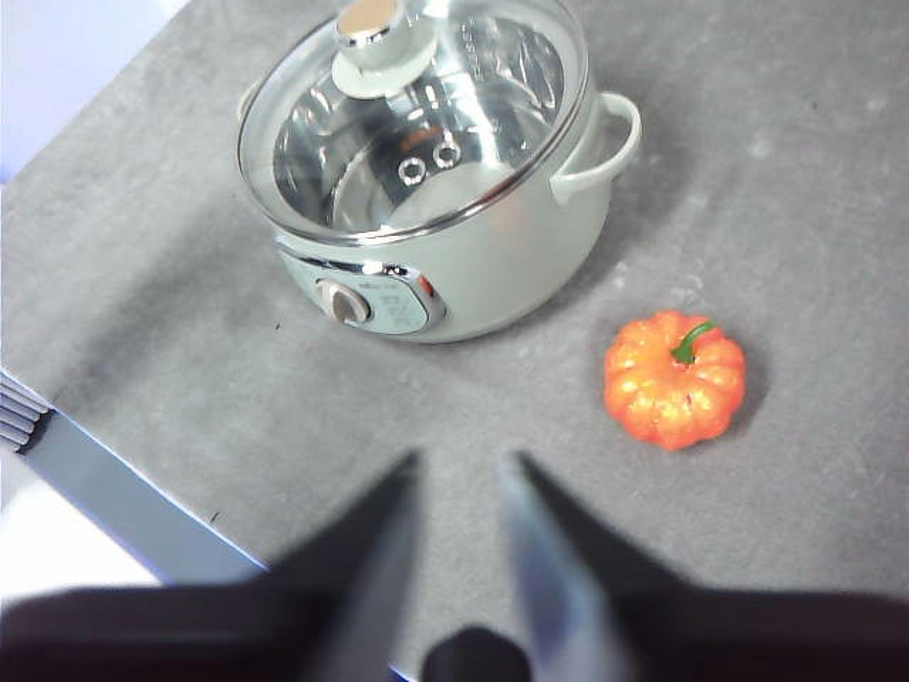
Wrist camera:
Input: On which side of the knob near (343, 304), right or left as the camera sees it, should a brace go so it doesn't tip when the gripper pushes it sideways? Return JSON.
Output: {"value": "left"}
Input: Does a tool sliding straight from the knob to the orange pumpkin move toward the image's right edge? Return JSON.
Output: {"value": "yes"}
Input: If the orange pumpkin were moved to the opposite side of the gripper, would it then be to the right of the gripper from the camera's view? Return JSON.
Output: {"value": "no"}
